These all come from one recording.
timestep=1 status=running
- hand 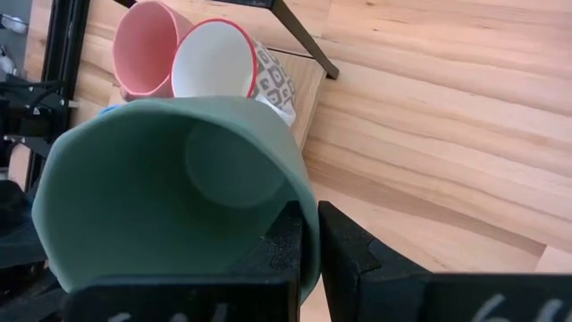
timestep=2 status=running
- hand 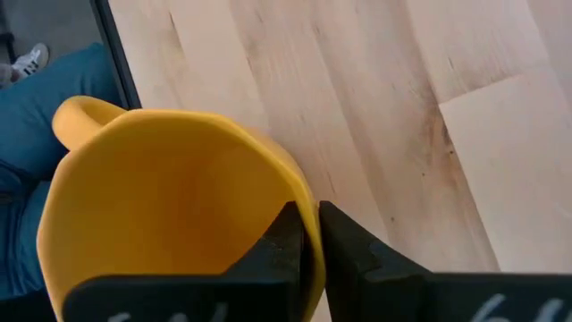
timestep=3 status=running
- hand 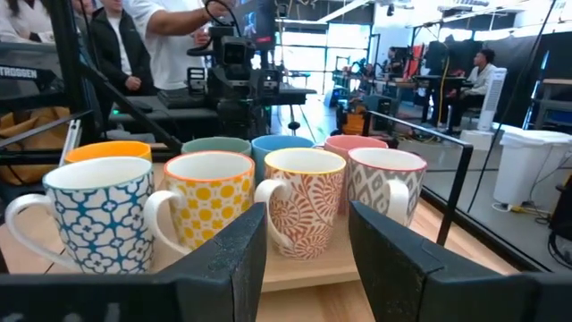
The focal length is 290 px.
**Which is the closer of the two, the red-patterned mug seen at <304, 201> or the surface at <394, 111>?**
The red-patterned mug seen at <304, 201>

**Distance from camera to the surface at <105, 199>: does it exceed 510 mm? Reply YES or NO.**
NO

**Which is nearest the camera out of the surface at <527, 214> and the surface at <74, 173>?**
The surface at <74, 173>

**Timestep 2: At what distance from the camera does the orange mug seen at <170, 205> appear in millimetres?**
Approx. 131 mm

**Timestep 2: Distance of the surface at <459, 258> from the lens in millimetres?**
Approx. 154 mm

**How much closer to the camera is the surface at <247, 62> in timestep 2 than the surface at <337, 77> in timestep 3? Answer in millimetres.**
5037 mm

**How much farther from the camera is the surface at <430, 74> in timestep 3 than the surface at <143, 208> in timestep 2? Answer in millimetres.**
4456 mm

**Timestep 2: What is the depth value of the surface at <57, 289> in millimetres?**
Approx. 89 mm

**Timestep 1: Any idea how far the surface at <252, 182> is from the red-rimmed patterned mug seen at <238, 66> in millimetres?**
Approx. 117 mm

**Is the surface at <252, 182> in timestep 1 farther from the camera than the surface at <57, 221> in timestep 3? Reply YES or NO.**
NO

